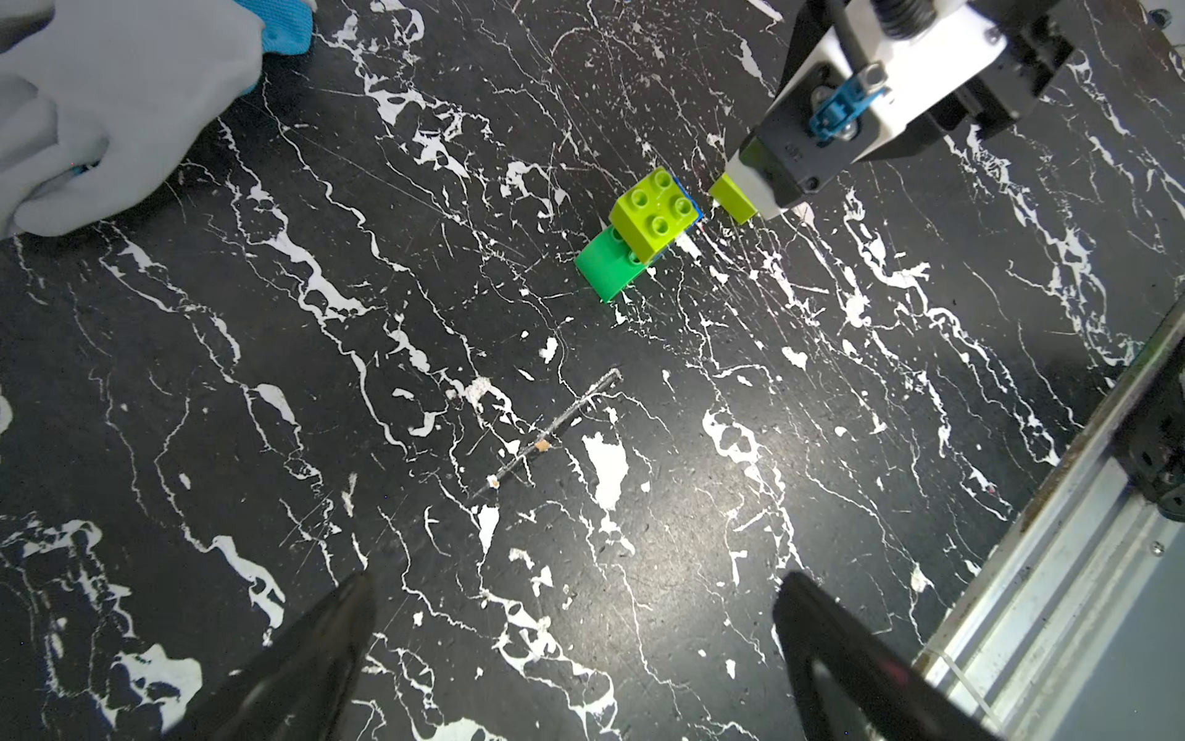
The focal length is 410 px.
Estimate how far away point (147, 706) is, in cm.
19.5
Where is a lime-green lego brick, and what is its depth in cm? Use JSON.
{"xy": [656, 212], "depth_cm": 20.6}
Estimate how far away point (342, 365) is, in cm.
22.8
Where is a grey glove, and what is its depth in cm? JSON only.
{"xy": [129, 73], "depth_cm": 20.1}
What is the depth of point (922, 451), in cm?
28.3
